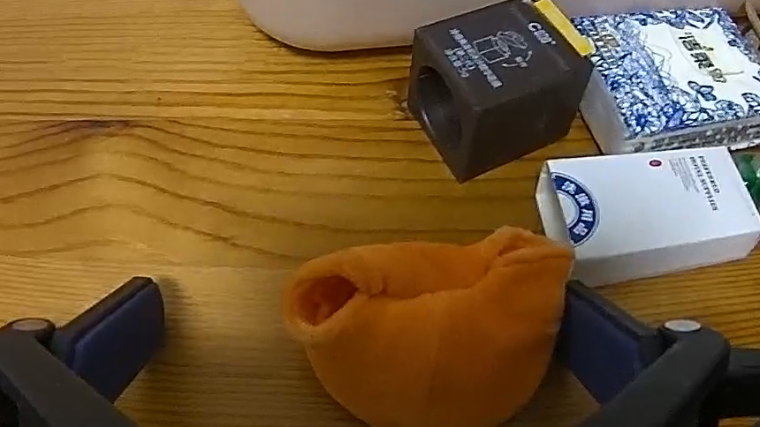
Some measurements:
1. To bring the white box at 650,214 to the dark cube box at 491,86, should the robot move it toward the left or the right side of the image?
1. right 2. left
2
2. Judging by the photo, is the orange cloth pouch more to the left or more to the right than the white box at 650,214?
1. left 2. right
1
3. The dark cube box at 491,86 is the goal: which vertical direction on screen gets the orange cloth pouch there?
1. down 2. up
2
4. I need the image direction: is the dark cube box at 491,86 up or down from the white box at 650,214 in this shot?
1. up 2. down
1
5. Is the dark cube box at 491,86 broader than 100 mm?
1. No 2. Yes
1
